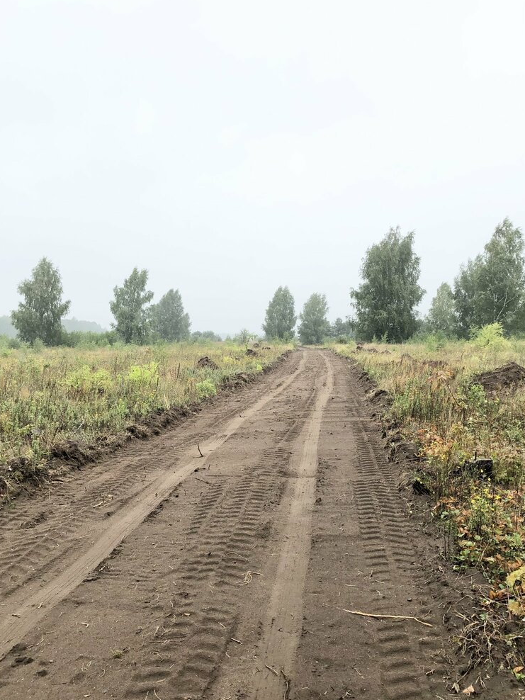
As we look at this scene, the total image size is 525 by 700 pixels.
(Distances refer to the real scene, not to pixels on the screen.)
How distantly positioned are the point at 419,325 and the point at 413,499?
141 ft

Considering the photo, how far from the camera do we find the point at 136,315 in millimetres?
52003

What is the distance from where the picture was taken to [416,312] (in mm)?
43380

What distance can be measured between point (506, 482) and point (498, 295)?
41.5 meters

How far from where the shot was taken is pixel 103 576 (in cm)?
341

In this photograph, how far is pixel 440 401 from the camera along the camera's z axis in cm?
827

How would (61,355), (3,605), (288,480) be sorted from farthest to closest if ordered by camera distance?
(61,355), (288,480), (3,605)

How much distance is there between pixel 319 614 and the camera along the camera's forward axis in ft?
9.64

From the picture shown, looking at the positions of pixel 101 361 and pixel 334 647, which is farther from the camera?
pixel 101 361

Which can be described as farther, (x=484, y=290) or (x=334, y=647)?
(x=484, y=290)

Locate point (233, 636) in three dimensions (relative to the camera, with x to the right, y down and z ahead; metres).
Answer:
(-0.19, 1.87, 2.71)

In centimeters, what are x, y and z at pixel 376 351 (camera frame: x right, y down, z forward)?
(731, 12, 2678)

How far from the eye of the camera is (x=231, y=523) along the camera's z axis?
4.26m

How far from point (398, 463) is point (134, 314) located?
49.7 meters

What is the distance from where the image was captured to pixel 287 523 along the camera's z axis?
432 centimetres

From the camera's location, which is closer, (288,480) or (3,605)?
(3,605)

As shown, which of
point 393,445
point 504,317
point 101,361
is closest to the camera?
point 393,445

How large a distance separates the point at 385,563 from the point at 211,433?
498 cm

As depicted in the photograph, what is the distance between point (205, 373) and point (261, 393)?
2.79 m

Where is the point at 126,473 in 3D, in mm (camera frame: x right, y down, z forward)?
(-1918, 1745, 5855)

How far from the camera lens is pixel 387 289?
141 ft

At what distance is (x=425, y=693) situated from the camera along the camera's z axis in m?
2.29

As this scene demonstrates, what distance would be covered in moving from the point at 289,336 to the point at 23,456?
209 ft
